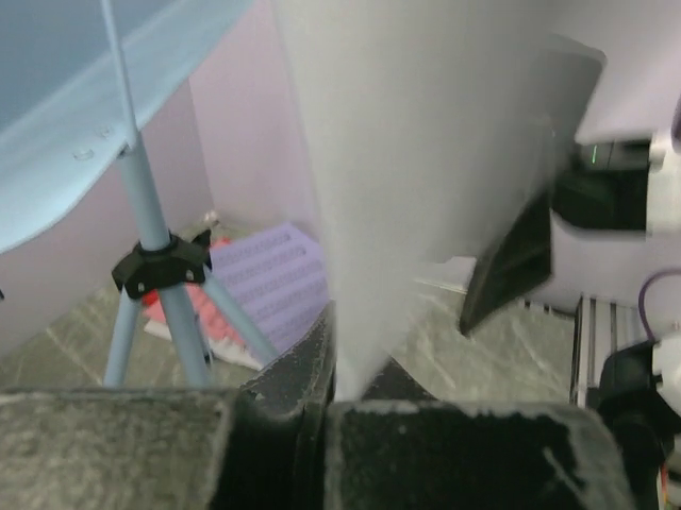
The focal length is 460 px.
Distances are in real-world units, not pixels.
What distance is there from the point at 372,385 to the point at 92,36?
0.554 ft

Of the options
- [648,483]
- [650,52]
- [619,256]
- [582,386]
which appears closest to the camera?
[648,483]

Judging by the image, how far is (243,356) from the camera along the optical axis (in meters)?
0.624

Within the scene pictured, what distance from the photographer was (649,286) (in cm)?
65.3

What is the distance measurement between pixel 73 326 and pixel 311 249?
0.380 metres

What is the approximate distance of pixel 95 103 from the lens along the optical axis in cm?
15.9

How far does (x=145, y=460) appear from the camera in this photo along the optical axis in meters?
0.032

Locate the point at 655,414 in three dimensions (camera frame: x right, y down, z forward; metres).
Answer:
(0.282, 0.143, 0.391)

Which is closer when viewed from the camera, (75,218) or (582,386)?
(582,386)

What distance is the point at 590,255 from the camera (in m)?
0.671

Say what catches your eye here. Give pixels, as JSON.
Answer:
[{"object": "red sheet", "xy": [213, 313]}]

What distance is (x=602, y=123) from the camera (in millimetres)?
563

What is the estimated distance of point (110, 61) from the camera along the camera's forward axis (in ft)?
0.597

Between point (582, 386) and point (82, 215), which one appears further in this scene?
point (82, 215)

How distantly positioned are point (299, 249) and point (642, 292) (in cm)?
55.4

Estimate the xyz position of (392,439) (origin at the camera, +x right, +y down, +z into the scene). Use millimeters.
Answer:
(4, 13, 32)

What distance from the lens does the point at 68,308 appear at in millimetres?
711

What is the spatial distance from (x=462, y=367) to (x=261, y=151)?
0.503 m
